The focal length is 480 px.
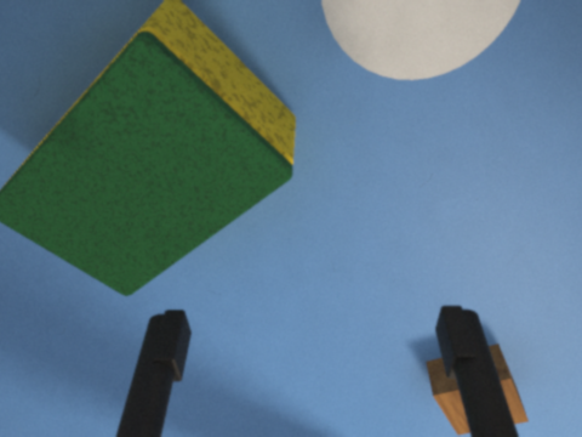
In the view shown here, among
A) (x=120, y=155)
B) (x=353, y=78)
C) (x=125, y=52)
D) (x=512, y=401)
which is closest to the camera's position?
(x=125, y=52)

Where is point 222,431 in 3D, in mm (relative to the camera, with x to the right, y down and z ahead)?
(-51, 160, 357)

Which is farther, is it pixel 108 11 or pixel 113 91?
pixel 108 11

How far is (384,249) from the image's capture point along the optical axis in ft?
0.750

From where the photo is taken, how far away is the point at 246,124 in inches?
5.77

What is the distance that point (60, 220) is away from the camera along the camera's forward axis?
171mm

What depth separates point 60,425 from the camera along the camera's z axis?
1.181 feet

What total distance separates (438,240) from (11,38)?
0.192 meters

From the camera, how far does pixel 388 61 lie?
142 millimetres

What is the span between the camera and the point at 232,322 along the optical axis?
270 mm

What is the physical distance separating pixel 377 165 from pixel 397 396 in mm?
187

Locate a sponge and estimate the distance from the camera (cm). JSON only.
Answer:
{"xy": [152, 155], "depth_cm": 15.2}

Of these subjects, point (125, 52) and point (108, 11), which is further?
point (108, 11)

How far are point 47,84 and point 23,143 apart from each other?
3.2 centimetres

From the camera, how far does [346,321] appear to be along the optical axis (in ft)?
0.872

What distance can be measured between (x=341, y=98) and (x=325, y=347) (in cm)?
16.0

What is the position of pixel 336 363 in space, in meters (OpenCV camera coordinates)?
(0.028, 0.090, 0.293)

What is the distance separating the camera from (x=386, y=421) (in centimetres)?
33.9
